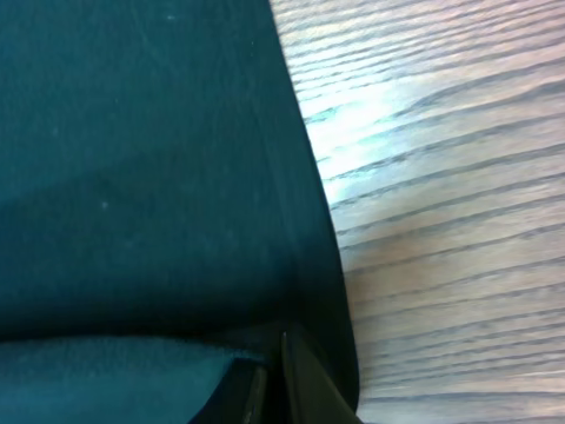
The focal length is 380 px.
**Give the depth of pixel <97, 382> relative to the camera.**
17.3 cm

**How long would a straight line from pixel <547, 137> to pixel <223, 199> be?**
13.0 cm

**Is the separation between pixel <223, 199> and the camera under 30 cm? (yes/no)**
yes

